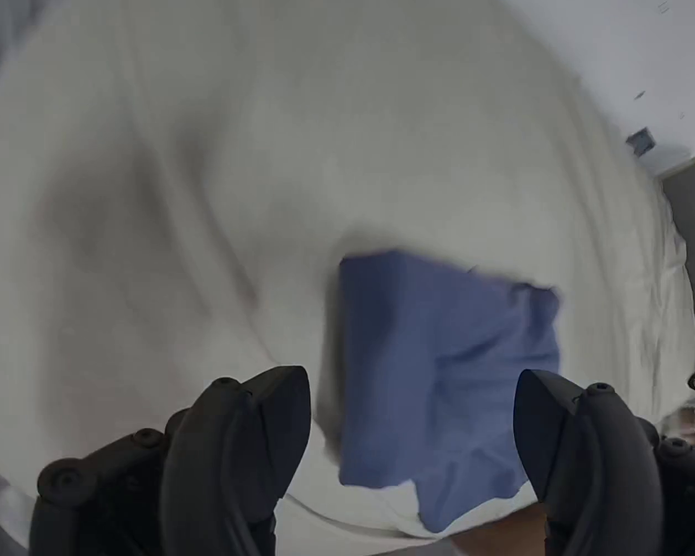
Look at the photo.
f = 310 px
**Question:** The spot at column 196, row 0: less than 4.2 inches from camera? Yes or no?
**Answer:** No.

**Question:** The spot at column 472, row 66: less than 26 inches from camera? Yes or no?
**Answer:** Yes.

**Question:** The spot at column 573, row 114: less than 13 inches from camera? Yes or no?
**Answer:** No.

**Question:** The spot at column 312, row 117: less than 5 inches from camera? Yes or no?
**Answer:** No.

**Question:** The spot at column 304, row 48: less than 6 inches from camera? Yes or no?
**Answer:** No.

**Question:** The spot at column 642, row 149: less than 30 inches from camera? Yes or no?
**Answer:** No.

